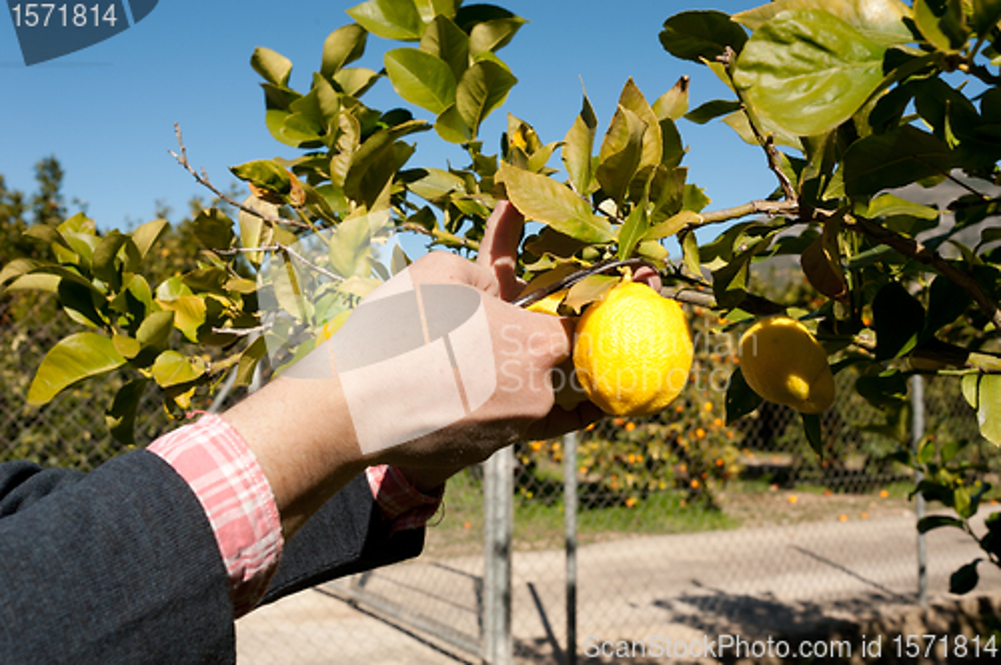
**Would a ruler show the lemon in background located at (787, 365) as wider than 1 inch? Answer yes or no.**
Yes

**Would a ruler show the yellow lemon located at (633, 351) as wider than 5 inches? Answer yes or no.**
No

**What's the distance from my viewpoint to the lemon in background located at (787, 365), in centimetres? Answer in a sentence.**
The range from the camera to the lemon in background located at (787, 365) is 57.7 centimetres.

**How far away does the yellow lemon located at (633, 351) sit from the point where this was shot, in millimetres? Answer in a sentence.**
The yellow lemon located at (633, 351) sits 503 millimetres from the camera.

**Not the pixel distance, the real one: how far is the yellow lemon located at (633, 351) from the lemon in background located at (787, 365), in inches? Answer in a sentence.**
Between the yellow lemon located at (633, 351) and the lemon in background located at (787, 365), the distance is 5.3 inches.

